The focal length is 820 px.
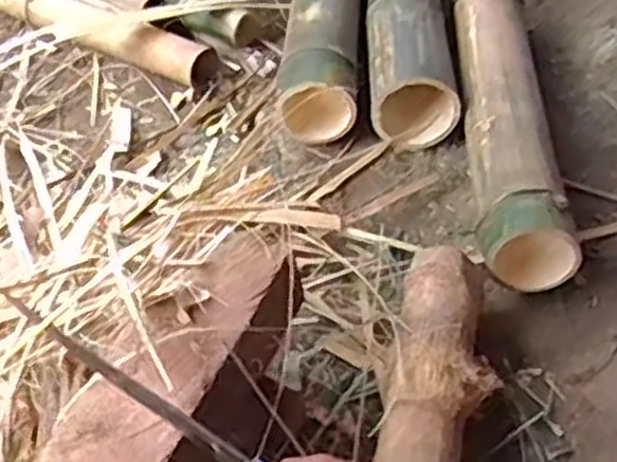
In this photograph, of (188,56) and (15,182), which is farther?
(188,56)

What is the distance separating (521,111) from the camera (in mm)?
1121

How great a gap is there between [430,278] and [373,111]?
335 mm

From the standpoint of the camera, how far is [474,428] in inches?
35.79

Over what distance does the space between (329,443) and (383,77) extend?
53.1 centimetres

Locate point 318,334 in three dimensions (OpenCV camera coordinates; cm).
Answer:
(0.9, 11.9, 96.1)

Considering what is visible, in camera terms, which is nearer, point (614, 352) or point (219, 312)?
point (219, 312)

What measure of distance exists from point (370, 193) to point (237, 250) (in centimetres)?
38.7

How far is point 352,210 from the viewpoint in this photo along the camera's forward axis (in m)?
1.12

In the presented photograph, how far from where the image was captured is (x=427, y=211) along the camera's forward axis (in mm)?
1146

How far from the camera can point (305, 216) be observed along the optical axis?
1081 mm

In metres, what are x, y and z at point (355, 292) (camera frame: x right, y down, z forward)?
(0.054, 0.073, 0.997)

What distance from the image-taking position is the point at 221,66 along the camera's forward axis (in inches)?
52.13

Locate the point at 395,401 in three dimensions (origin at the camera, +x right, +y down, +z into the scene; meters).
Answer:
(0.085, 0.170, 0.846)

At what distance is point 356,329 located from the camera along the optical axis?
0.96 metres

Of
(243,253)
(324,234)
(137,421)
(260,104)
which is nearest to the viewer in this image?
(137,421)

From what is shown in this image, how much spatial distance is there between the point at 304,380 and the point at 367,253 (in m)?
0.23

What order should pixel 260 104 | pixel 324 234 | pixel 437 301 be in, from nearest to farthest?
pixel 437 301 → pixel 324 234 → pixel 260 104

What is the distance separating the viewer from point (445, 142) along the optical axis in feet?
4.00

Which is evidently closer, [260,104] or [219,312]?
[219,312]

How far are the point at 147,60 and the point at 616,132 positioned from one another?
28.86 inches

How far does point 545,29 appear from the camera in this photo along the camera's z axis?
4.750ft

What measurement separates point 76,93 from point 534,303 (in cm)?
81.4
